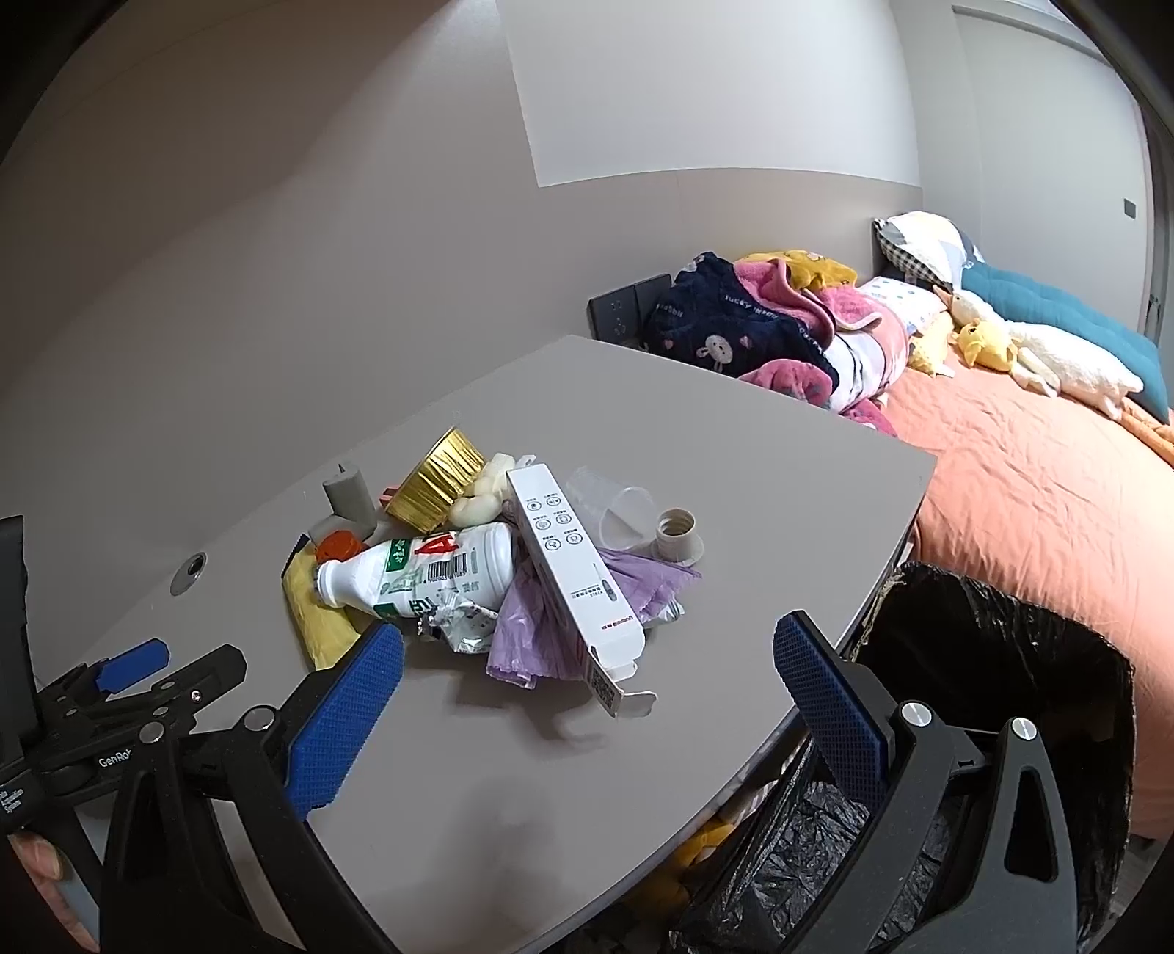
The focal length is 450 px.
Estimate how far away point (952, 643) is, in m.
0.305
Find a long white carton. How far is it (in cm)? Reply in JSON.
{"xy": [593, 607], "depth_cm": 19.7}
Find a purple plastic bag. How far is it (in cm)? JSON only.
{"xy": [532, 647], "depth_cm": 20.7}
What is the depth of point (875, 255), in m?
1.273
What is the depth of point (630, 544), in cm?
28.8
